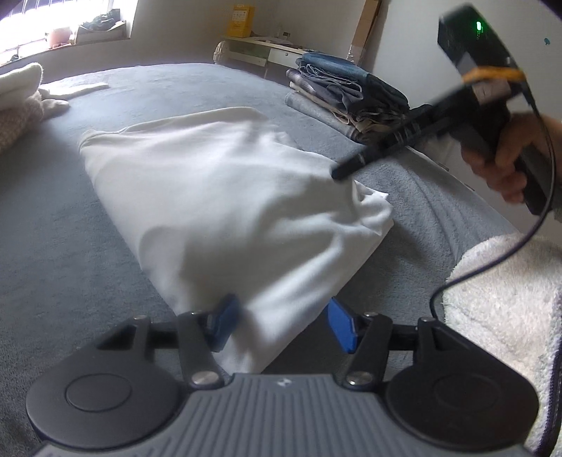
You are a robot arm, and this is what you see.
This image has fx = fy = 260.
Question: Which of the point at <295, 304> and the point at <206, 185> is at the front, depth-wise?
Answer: The point at <295, 304>

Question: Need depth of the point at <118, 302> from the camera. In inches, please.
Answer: Approximately 5.7 inches

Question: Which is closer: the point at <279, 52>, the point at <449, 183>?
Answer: The point at <449, 183>

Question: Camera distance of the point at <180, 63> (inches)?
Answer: Approximately 57.7 inches

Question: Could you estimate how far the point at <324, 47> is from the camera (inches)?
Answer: Approximately 62.0 inches

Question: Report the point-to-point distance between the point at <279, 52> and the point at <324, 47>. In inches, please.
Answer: Approximately 18.6 inches

